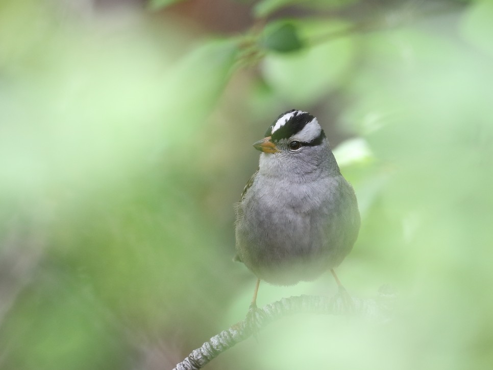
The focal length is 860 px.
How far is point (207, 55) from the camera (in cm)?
43.1
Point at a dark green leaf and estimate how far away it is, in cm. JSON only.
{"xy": [281, 38], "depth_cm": 43.8}
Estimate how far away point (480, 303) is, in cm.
34.9
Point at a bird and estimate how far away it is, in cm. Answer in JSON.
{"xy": [295, 206], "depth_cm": 50.7}
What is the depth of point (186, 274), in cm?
53.8
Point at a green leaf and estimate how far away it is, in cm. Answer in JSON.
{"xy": [312, 63], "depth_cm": 49.8}
